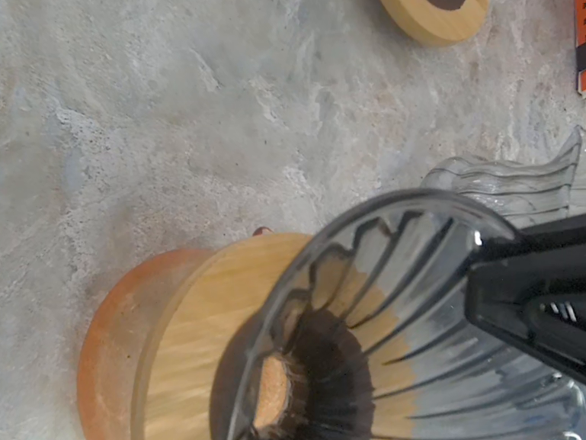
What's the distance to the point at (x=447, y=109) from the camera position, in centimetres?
Close to 38.0 cm.
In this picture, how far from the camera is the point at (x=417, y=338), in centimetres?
16.0 cm or so.
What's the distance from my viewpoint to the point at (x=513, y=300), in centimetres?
I'd estimate 13.9 cm.
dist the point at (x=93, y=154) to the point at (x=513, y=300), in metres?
About 0.183 m, straight-line.
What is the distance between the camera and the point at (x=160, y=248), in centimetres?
24.8 cm.
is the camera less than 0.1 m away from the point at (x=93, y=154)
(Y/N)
N
